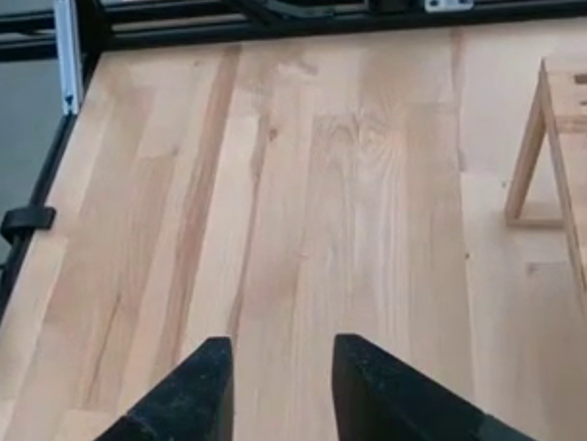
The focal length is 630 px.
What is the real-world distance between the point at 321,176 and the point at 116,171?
0.725 feet

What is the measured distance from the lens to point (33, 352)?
0.537 m

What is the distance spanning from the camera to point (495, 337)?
502 mm

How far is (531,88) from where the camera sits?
0.656 meters

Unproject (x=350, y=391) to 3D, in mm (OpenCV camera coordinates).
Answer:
(8, 26, 95)

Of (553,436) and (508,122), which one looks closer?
(553,436)

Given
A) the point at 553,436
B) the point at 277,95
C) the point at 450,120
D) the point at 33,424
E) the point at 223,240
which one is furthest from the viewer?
the point at 277,95

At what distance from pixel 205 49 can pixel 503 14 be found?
33.5 cm

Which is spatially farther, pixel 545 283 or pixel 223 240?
pixel 223 240

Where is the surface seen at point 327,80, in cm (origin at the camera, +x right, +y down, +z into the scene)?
(3.4, -15.3, 70.1)

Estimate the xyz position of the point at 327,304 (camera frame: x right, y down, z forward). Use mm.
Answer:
(27, 72, 535)

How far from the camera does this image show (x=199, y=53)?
0.759 meters

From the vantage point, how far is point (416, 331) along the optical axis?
512 mm

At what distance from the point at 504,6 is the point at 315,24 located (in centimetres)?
20.2

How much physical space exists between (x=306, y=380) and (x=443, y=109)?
317 millimetres

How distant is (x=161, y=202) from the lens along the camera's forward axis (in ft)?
2.052

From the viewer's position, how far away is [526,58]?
2.234ft

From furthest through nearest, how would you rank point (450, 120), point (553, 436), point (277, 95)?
1. point (277, 95)
2. point (450, 120)
3. point (553, 436)

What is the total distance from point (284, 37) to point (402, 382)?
70.8 cm

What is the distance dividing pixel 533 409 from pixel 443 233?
0.166 m

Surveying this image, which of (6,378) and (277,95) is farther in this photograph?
(277,95)

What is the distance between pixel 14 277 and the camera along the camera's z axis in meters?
0.590

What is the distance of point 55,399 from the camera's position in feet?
1.667
